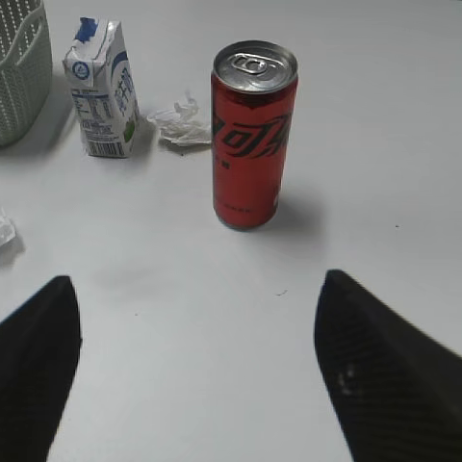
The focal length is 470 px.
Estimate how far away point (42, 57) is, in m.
0.465
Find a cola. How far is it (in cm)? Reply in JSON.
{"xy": [254, 134], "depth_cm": 31.3}
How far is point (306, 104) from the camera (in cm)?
49.6
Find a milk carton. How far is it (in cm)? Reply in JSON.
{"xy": [102, 90], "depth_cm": 39.1}
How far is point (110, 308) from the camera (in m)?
0.357
